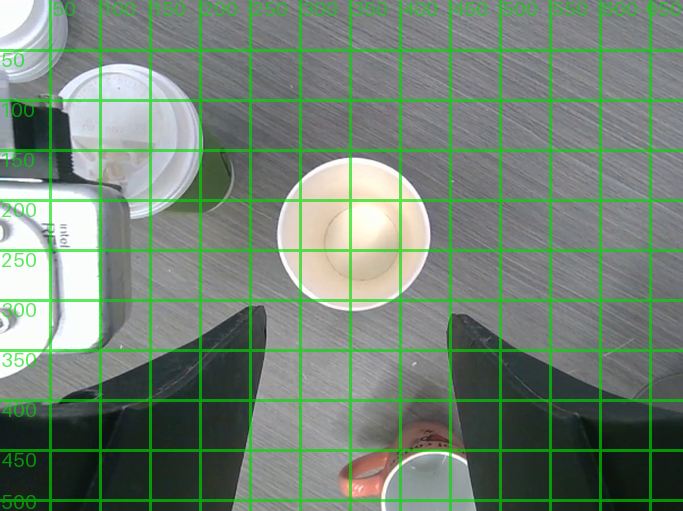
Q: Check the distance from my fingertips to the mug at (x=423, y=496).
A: About 9.3 inches.
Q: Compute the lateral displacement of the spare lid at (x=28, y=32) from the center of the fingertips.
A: Roughly 10.2 inches to the left.
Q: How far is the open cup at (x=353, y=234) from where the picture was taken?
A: Estimated at 14.2 inches.
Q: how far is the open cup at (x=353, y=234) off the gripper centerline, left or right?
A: It's 0.2 inches to the left.
